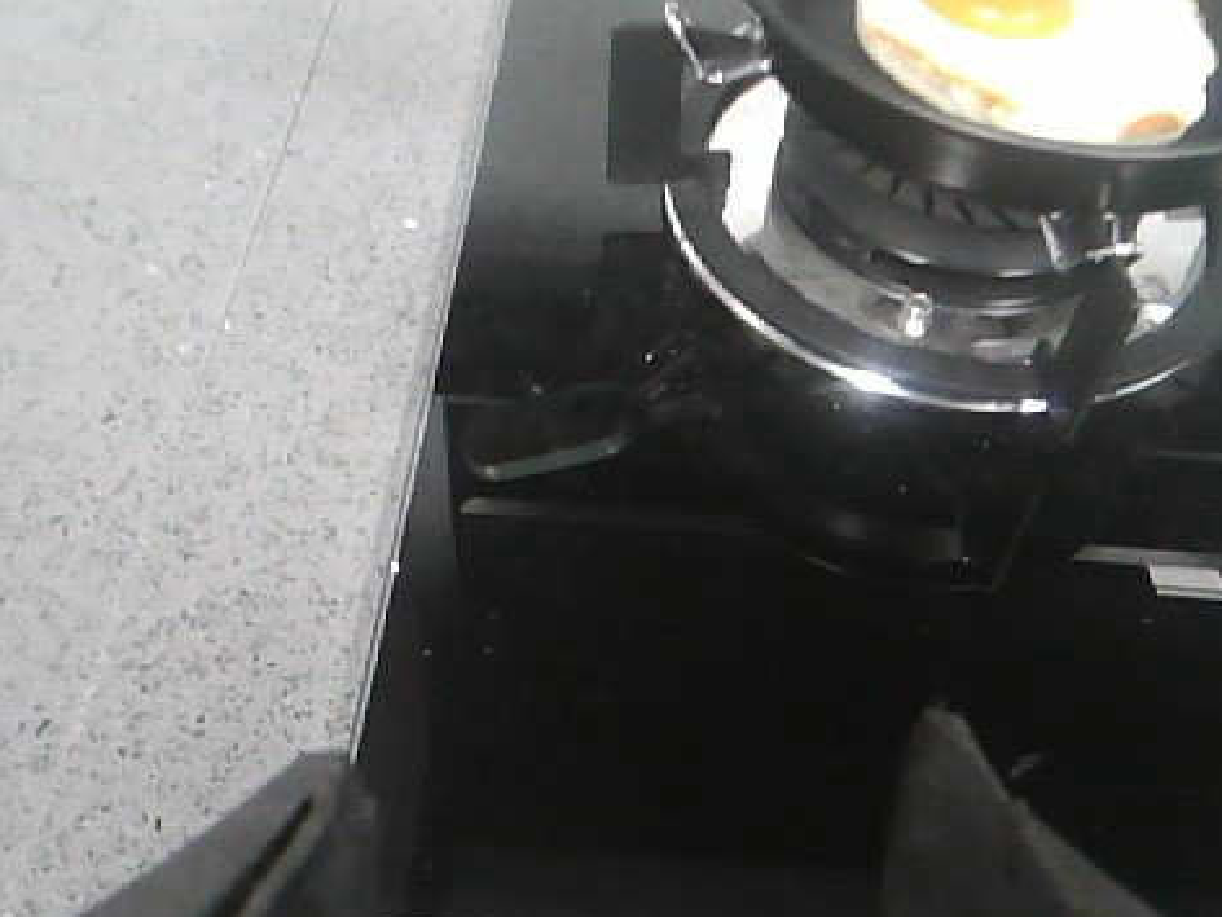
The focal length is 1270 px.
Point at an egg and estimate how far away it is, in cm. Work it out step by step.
Pixel: (1055, 68)
Edges: (886, 71), (1212, 71)
Size in the image = 1212 - 886 = 326 px
Real size ≈ 8.2 cm
Depth = focal length · real size / size in the image = 1270 · 8.2 / 326 = 31.9 cm
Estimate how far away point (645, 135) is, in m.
0.359
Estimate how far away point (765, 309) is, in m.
0.351
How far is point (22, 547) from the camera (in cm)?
30.2
